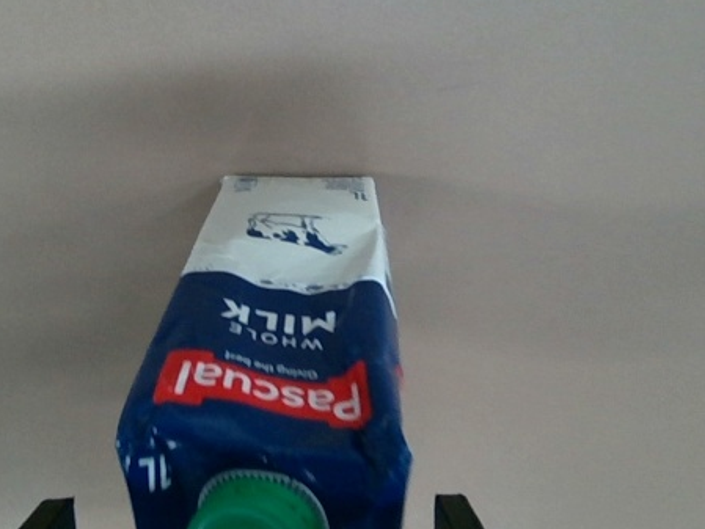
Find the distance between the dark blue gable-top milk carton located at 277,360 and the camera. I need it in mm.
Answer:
Roughly 172 millimetres from the viewpoint.
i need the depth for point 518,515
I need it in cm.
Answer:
Depth: 40.9 centimetres.
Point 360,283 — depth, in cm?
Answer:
Close to 21.4 centimetres.
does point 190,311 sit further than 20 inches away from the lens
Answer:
nope
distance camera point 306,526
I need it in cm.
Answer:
It's roughly 13.4 centimetres from the lens.
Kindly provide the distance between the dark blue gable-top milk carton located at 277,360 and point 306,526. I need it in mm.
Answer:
The distance is about 50 millimetres.
